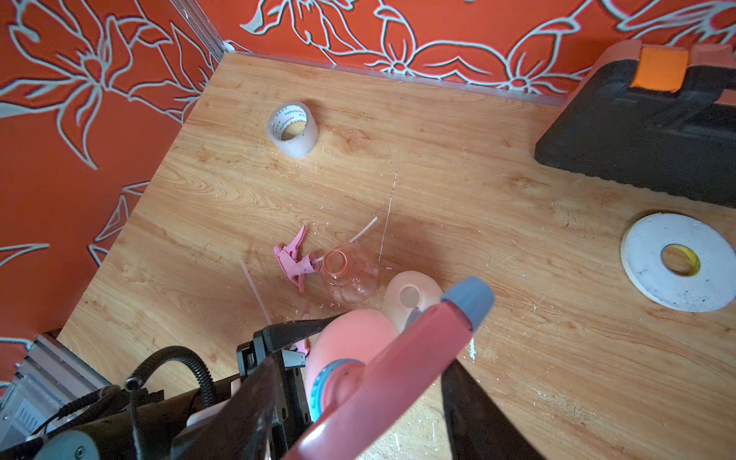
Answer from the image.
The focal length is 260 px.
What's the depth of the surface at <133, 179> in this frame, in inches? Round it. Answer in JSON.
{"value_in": 24}

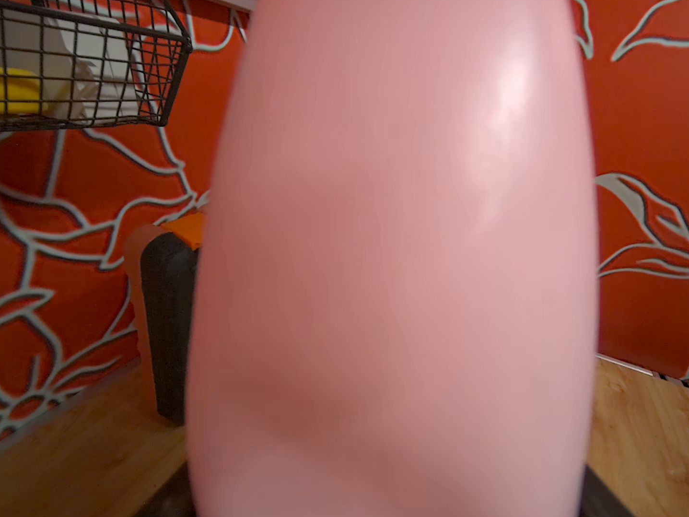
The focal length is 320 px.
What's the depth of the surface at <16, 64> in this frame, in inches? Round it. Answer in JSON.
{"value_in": 7}

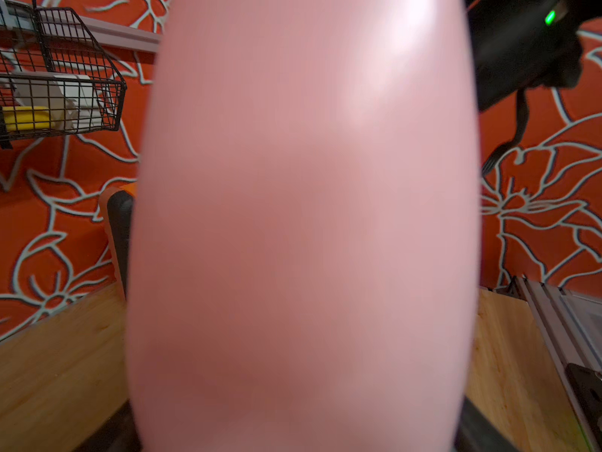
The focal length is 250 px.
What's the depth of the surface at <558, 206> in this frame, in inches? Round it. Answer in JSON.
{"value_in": 18}

